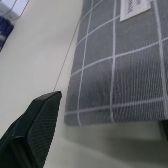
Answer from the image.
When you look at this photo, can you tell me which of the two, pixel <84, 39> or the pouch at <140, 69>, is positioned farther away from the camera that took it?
pixel <84, 39>
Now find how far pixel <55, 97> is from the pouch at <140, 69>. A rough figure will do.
5 cm
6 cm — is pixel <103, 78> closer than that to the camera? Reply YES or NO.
NO
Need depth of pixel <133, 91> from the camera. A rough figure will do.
8 cm
